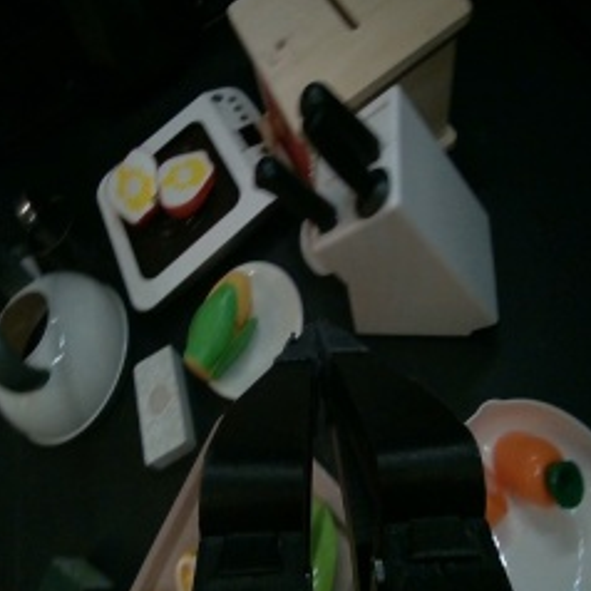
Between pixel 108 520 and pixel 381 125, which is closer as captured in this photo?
pixel 381 125

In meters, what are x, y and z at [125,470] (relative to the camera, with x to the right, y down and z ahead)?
(-0.150, 0.116, 0.344)

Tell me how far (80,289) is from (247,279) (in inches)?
6.15

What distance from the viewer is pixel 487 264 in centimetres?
29.6

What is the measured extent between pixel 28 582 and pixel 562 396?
17.29 inches

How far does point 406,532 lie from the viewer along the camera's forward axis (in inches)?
2.78

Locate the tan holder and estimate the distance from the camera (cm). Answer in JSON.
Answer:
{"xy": [353, 31], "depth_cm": 30.6}

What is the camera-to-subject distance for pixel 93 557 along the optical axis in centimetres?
32.3

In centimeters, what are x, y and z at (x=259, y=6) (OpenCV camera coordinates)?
(-3.2, -19.3, 34.5)

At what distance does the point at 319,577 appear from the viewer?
0.816 ft

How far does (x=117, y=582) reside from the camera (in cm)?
31.0

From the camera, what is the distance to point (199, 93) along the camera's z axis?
0.502 m

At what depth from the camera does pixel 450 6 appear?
29.1cm

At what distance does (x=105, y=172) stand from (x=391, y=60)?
14.57 inches

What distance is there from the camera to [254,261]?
0.382 metres

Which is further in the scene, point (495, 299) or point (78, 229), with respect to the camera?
point (78, 229)

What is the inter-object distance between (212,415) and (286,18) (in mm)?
263

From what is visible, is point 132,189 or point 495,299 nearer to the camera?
point 495,299
